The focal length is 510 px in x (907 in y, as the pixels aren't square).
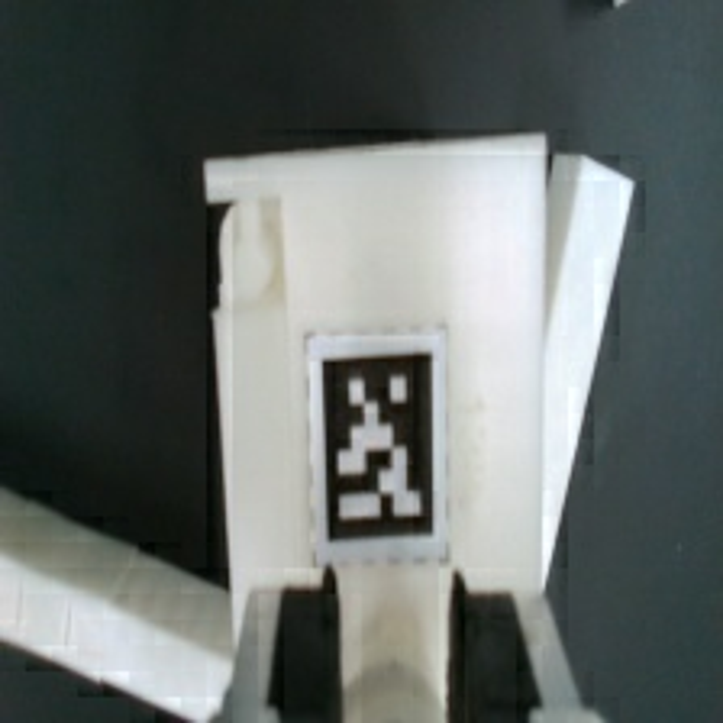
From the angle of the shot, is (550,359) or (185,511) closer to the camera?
(550,359)

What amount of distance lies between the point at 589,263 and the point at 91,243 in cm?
20.5

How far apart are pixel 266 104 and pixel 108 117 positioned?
0.067 m

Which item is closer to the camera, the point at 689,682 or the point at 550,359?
the point at 550,359

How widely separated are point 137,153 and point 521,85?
0.534ft

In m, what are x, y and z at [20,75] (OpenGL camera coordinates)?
(-0.145, 0.066, -0.213)

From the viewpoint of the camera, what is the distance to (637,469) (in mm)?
235

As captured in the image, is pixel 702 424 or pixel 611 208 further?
pixel 702 424

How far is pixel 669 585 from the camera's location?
24.3 centimetres

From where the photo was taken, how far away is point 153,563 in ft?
0.779

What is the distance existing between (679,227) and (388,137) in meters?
0.127

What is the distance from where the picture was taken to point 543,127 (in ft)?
0.707

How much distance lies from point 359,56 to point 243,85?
1.93 inches

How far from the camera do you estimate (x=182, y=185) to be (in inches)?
8.62

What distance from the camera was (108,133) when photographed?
21.6cm

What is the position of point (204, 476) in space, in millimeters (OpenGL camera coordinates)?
(-75, -31, -235)

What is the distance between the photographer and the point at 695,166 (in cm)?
21.8

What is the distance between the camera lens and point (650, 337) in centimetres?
22.7

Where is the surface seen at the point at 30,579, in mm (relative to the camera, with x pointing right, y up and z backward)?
(-137, -51, -208)

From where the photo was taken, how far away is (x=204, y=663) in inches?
8.45

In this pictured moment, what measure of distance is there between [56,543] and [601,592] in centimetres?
24.9
